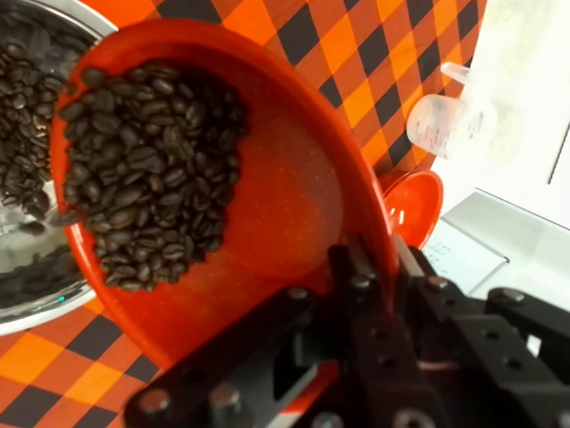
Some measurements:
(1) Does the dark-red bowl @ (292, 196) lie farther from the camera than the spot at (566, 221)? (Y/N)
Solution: N
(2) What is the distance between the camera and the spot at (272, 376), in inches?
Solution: 4.1 in
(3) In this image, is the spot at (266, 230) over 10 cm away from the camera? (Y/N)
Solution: Y
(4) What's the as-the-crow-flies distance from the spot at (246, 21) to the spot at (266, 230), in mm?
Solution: 227 mm
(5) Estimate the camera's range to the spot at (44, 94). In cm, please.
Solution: 27.3 cm
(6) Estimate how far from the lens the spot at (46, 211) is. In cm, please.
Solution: 30.5 cm
